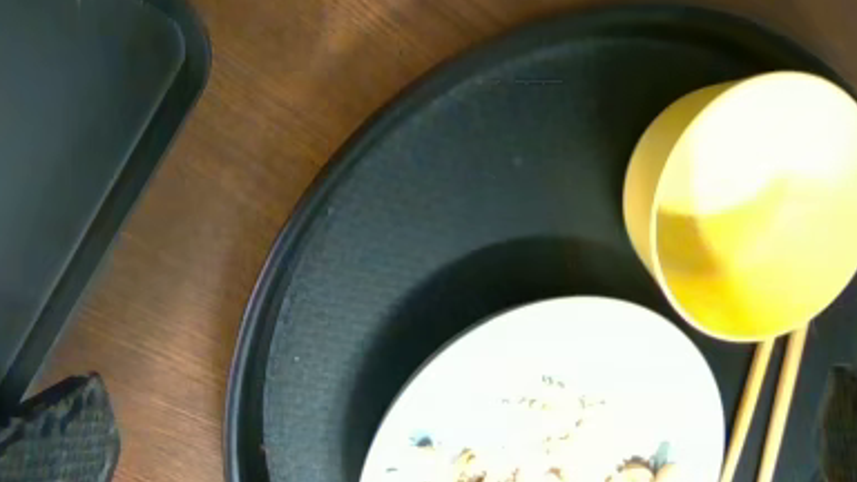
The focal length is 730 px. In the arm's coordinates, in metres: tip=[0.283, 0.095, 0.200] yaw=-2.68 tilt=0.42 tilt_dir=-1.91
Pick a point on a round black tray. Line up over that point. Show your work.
Round black tray: at (454, 226)
Going straight down, the gripper lands at: (310, 152)
Offset right in the picture ≈ 0.061 m
Offset up in the picture ≈ -0.036 m
Picture right, in the arm's axes = (cos(yaw), sin(yaw)) = (cos(-2.68), sin(-2.68)) = (-0.895, -0.445)
Picture up, in the arm's axes = (-sin(yaw), cos(yaw)) = (0.445, -0.895)
Move = offset right × picture right + offset up × picture up = 0.061 × (-0.895, -0.445) + (-0.036) × (0.445, -0.895) = (-0.071, 0.005) m
Goal = tip + move = (0.283, 0.095) + (-0.071, 0.005) = (0.212, 0.100) m
Length of the move = √((-0.071)² + 0.005²) = 0.071 m
Lined up to begin with (within 0.02 m)? 0.071 ≥ 0.02, so no
